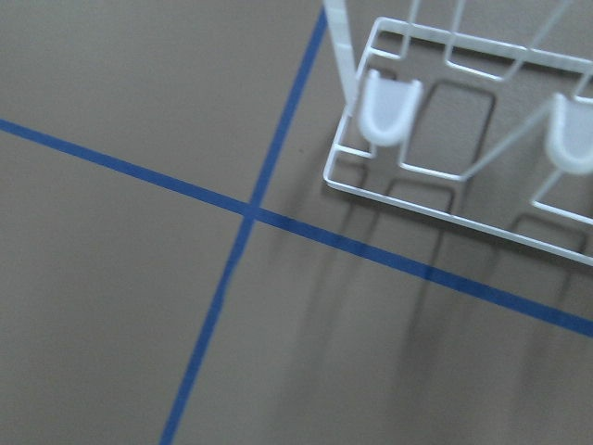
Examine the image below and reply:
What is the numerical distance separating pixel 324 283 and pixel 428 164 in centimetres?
11.3

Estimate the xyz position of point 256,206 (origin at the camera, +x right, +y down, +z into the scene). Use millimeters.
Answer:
(-32, -11, 328)

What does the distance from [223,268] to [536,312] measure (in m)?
0.22

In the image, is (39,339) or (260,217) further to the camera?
(39,339)

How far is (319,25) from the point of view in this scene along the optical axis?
343 mm

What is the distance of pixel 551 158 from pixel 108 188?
323 mm

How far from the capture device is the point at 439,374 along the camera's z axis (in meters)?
0.28

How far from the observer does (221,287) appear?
323 millimetres

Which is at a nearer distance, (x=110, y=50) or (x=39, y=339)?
(x=39, y=339)

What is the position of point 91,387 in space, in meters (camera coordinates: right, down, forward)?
(-0.160, 0.129, 0.331)

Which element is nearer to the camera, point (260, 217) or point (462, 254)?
point (462, 254)

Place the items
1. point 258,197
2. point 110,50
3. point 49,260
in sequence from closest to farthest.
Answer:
point 258,197, point 49,260, point 110,50

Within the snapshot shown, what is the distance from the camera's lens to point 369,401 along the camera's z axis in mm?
288

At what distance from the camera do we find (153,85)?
365 mm

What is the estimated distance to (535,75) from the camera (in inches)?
11.84

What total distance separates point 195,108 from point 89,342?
0.675ft

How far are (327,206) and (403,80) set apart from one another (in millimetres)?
110

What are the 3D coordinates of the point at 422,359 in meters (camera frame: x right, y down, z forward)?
(0.084, 0.092, 0.286)

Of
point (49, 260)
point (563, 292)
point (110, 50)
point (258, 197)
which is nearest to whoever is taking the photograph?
point (563, 292)

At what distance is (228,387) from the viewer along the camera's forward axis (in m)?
0.31

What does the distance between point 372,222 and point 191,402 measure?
18.6 cm

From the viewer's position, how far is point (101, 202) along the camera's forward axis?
0.36m

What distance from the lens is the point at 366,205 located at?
31.1 centimetres
